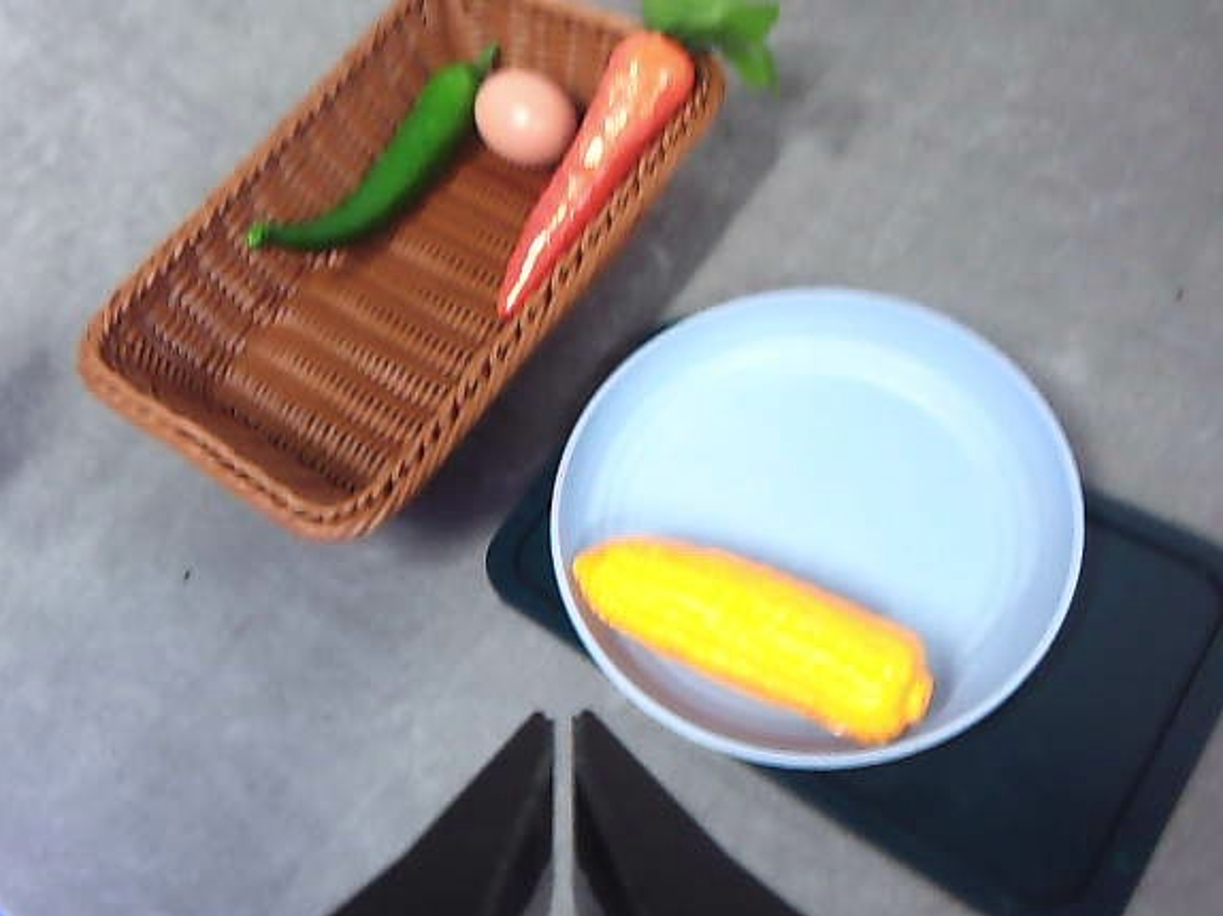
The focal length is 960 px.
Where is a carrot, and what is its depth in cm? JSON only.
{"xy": [595, 160], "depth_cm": 43.2}
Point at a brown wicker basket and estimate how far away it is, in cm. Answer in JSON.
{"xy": [267, 363], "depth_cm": 47.9}
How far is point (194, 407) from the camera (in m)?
0.45
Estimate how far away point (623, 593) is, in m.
0.36
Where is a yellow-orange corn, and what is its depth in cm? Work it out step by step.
Pixel: (753, 631)
Edge pixels: (585, 552), (925, 704)
Size in the image = sqrt((925 - 585)**2 + (704 - 552)**2) = 372 px
Physical size ~ 13.3 cm
Distance from the camera = focal length * physical size / size in the image = 960 * 13.3 / 372 = 34.3 cm
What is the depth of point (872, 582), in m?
0.38
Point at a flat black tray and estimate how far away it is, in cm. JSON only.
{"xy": [1117, 727], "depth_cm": 34.1}
